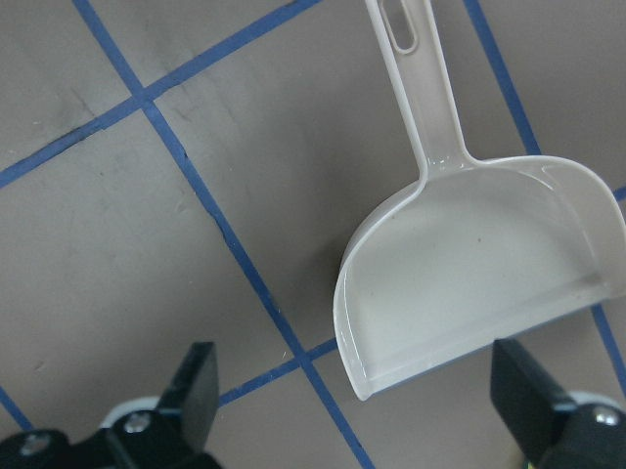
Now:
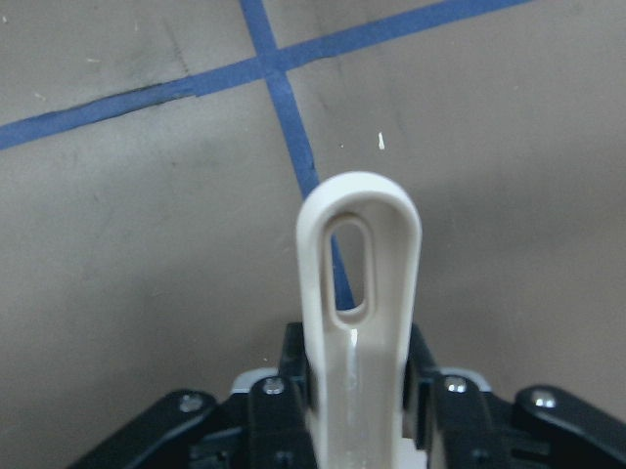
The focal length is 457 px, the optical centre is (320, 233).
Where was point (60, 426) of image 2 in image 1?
[80, 348]
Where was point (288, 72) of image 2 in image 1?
[154, 101]
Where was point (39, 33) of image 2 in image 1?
[1, 114]
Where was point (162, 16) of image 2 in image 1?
[69, 85]
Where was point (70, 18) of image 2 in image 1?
[17, 100]
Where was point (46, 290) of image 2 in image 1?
[49, 267]
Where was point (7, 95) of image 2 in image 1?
out of view
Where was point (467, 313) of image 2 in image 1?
[310, 226]
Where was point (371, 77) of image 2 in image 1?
[206, 91]
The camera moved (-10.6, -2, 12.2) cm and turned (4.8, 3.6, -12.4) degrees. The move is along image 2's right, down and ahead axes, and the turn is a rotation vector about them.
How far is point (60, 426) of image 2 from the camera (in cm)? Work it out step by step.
Same point in image 1: (80, 348)
Lens distortion: small
With the camera's turn undone = (80, 348) rotated by (-4.8, -3.6, 12.4) degrees = (12, 333)
Parallax in y = 333 - 426 = -93 px
Pixels from centre = 333 - 233 = 100 px
Depth = (focal length × move down - pixels from centre × move ahead) / parallax = (457 × (-2) - 100 × 12.2) / (-93) = (-914 - 1220) / (-93) = -2134 / (-93) = 22.9 cm
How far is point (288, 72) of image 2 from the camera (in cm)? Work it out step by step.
Same point in image 1: (154, 101)
Lens distortion: small
With the camera's turn undone = (154, 101) rotated by (-4.8, -3.6, 12.4) degrees = (154, 103)
Parallax in x = 154 - 288 = -134 px
Pixels from centre = 154 - 320 = -166 px
Depth = (focal length × move right - pixels from centre × move ahead) / parallax = (457 × (-10.6) - (-166) × 12.2) / (-134) = (-4844.2 - (-2025.2)) / (-134) = -2819 / (-134) = 21.0 cm
